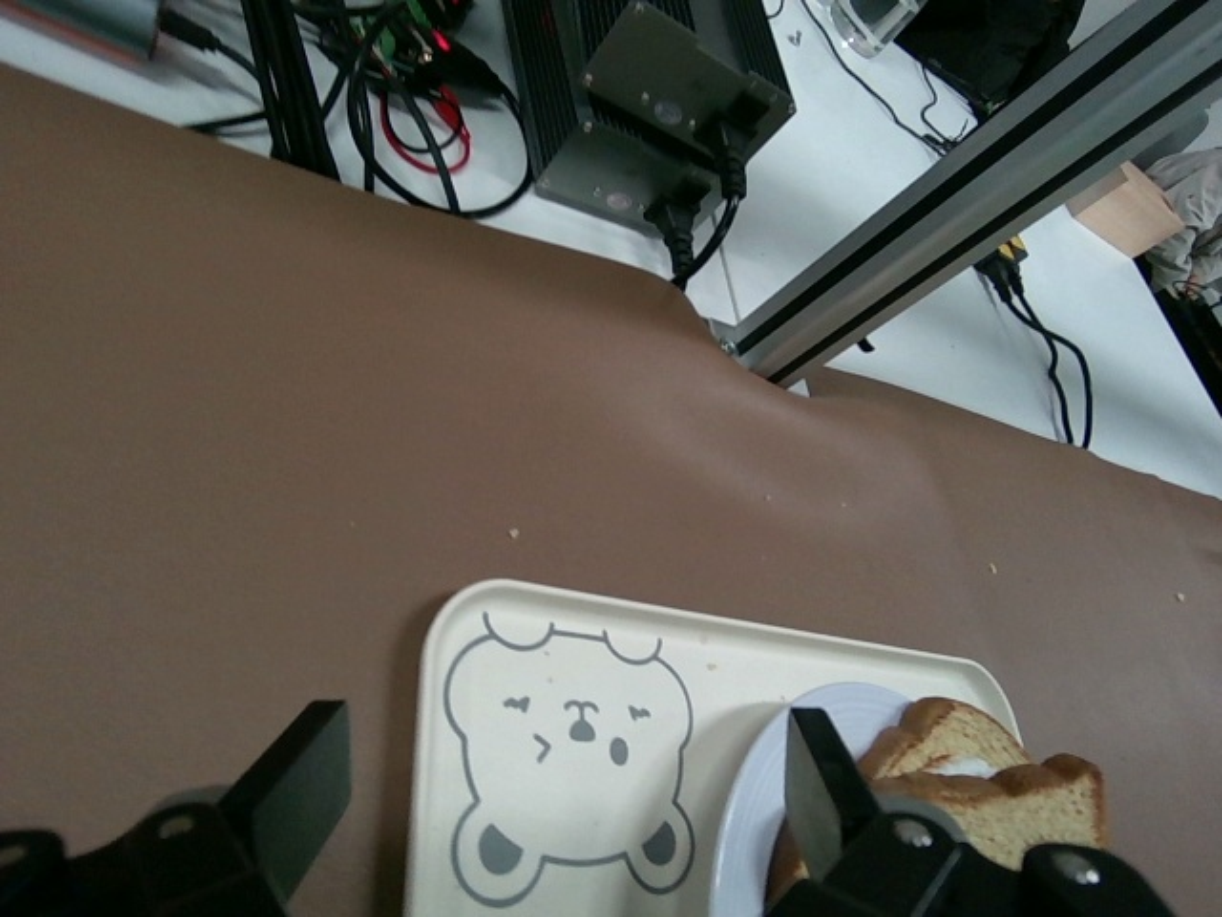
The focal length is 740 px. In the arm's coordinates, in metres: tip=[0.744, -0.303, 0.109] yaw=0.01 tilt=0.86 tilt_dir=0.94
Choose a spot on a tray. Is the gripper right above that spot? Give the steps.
Tray: pixel (587, 725)
Going straight down, the gripper lands at: (391, 809)
Offset right in the image ≈ 0.075 m
Offset up in the image ≈ 0.036 m
Image right, in the arm's axes = (cos(yaw), sin(yaw)) = (cos(0.01), sin(0.01)) = (1.000, 0.010)
Image up, in the arm's axes = (-sin(yaw), cos(yaw)) = (-0.010, 1.000)
Move = offset right × image right + offset up × image up = 0.075 × (1.000, 0.010) + 0.036 × (-0.010, 1.000) = (0.075, 0.037) m
Target = tip + move = (0.744, -0.303) + (0.075, 0.037) = (0.819, -0.266) m
Distance to move = √(0.075² + 0.037²) = 0.084 m
Lined up (within 0.02 m)? 0.084 ≥ 0.02, so no
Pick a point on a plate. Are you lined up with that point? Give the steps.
Plate: pixel (863, 707)
Going straight down, the gripper lands at: (391, 809)
Offset right in the image ≈ 0.209 m
Offset up in the image ≈ 0.053 m
Image right, in the arm's axes = (cos(yaw), sin(yaw)) = (cos(0.01), sin(0.01)) = (1.000, 0.010)
Image up, in the arm's axes = (-sin(yaw), cos(yaw)) = (-0.010, 1.000)
Move = offset right × image right + offset up × image up = 0.209 × (1.000, 0.010) + 0.053 × (-0.010, 1.000) = (0.208, 0.055) m
Target = tip + move = (0.744, -0.303) + (0.208, 0.055) = (0.952, -0.248) m
Distance to move = √(0.208² + 0.055²) = 0.215 m
Lined up (within 0.02 m)? 0.215 ≥ 0.02, so no
